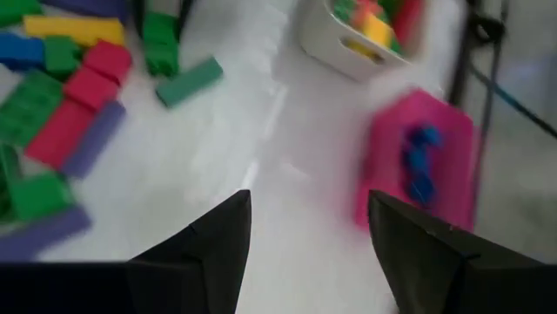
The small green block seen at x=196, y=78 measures 2.3 cm across.
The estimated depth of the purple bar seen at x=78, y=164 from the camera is 23.9 cm.
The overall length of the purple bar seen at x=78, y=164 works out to 7.4 cm.
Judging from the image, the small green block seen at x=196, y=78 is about 7.3 cm long.
